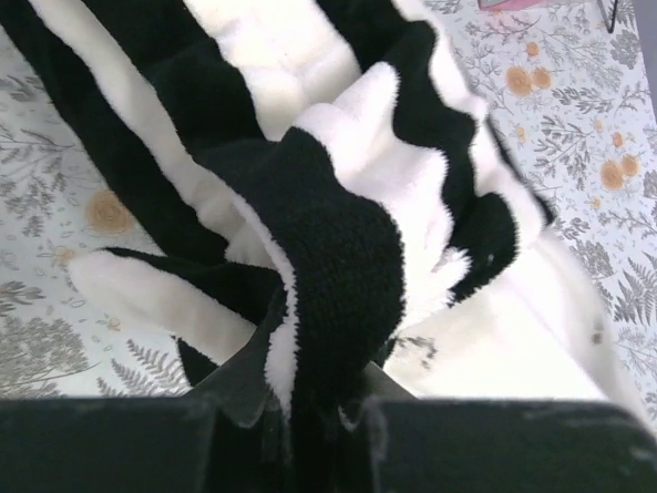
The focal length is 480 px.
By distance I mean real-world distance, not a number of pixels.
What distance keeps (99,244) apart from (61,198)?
4.7 cm

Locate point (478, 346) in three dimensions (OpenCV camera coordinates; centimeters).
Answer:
(6.3, 4.2, 20.2)

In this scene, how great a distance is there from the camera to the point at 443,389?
0.197 metres

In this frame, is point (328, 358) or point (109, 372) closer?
point (328, 358)

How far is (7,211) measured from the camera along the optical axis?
0.367 metres

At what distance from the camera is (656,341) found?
0.628 meters

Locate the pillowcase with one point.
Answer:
[340, 263]

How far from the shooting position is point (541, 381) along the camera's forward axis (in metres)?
0.212

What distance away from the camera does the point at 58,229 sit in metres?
0.379

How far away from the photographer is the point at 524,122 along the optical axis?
593mm

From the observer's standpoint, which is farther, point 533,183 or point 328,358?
point 533,183

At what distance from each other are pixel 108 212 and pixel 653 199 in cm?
68.8

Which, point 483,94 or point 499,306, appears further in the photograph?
point 483,94

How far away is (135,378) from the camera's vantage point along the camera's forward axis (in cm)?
38.5

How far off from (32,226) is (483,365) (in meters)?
0.354

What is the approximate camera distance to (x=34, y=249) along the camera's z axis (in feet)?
1.216

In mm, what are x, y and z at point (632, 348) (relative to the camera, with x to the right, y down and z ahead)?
(385, 130, 609)
